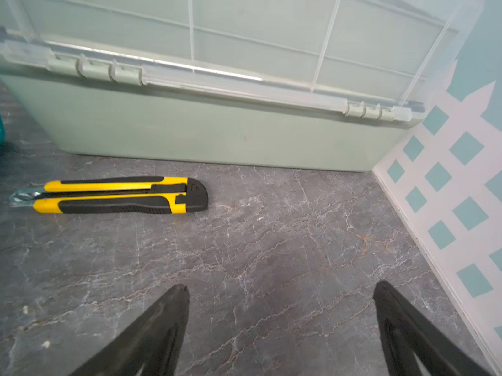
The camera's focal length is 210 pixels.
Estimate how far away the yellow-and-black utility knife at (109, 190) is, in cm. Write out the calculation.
True size ≈ 3.3 cm
Edge pixels: (109, 178), (109, 212)
Size in pixels = 212 - 178 = 34 px
Distance from the camera = focal length × true size / size in pixels = 210 × 3.3 / 34 = 20.4 cm
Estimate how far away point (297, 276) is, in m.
0.21
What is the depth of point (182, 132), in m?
0.23
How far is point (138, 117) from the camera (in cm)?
20.6
